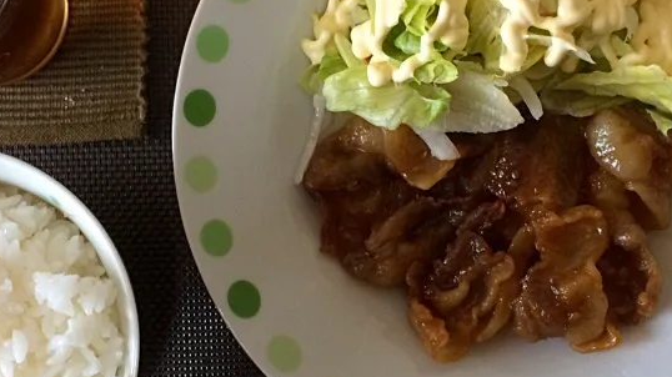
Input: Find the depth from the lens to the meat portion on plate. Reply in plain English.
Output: I'd say 40.2 centimetres.
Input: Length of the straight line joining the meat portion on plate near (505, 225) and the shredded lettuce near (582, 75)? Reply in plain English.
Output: Around 5.3 centimetres.
